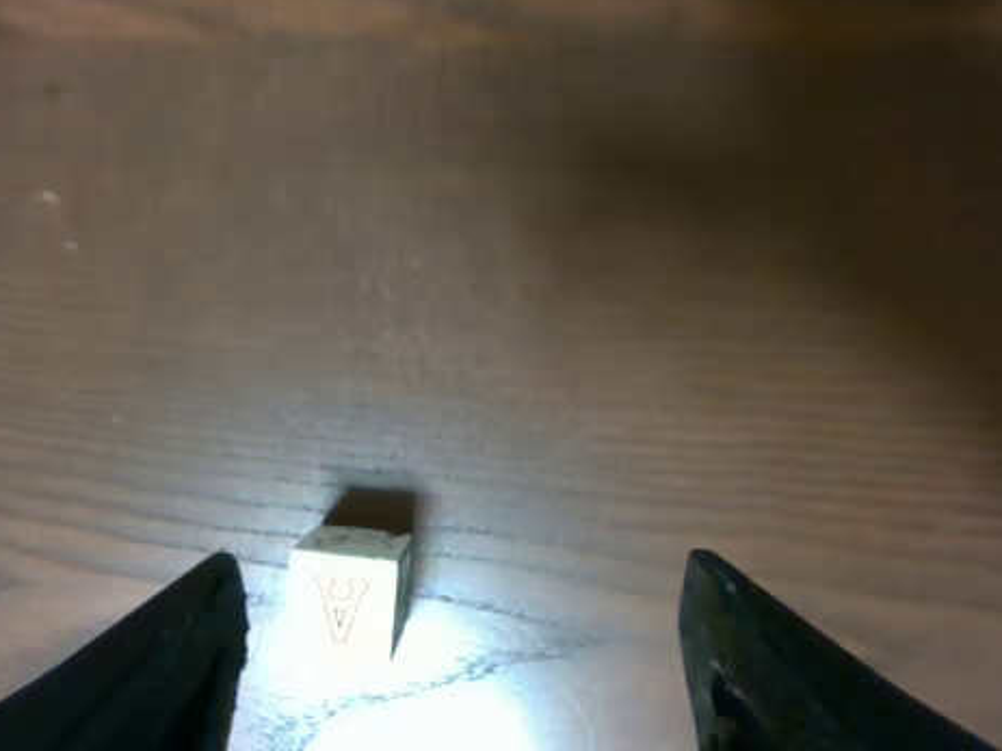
Query: How wide is the pale drawing block at 351,563 from the gripper's point of view?
1) 1.0 cm 2) 3.2 cm 3) 1.8 cm 4) 0.5 cm
Result: 2) 3.2 cm
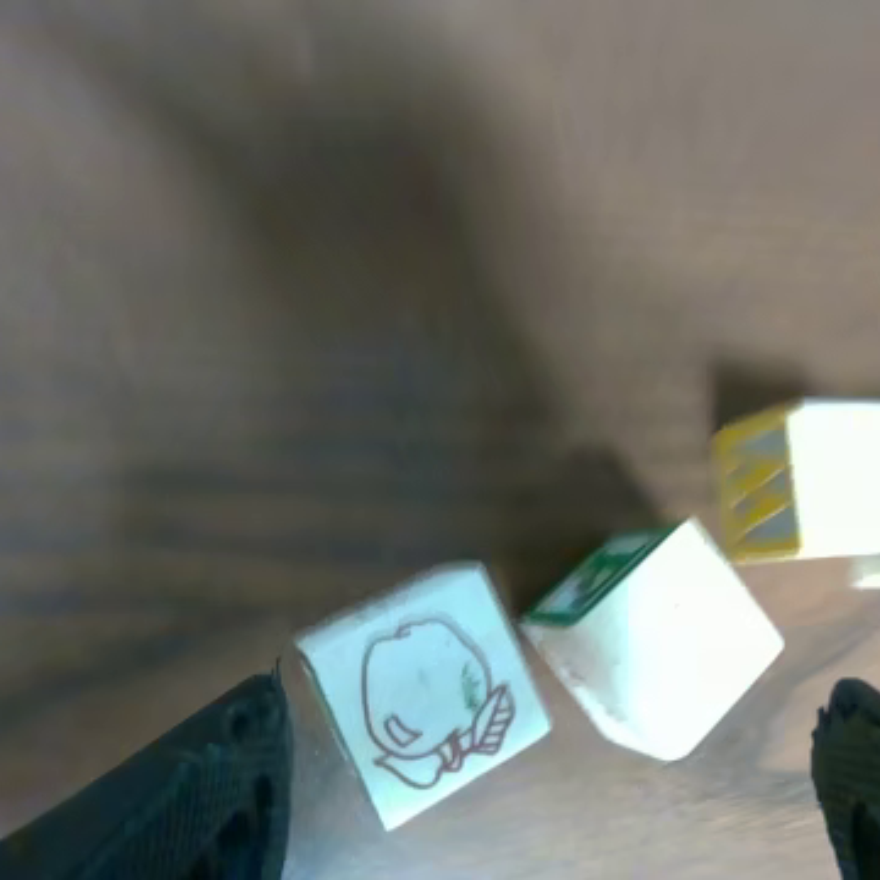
Query: How wide is the sketch-faced block at 416,658 from the gripper's point of view?
1) 1.4 cm 2) 0.3 cm 3) 3.0 cm 4) 0.6 cm
Result: 3) 3.0 cm
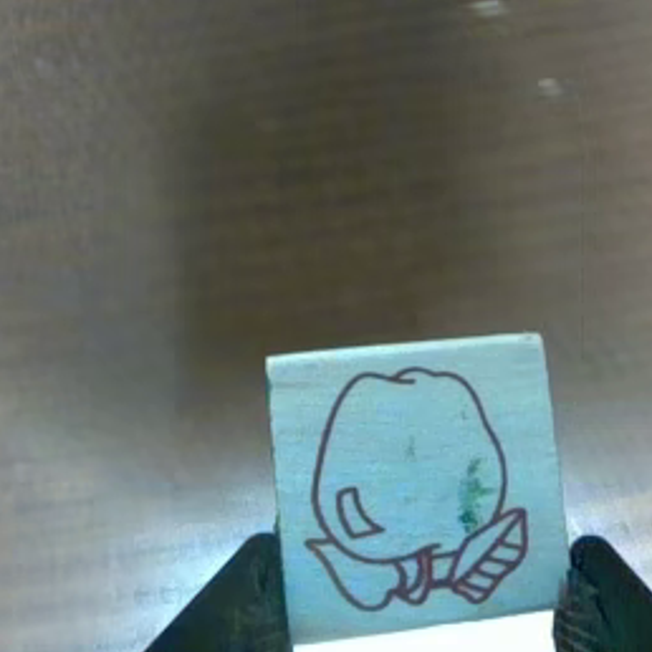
Query: How wide is the red line drawing at 392,559 from the gripper's point of view?
1) 3.7 cm 2) 2.0 cm
Result: 2) 2.0 cm
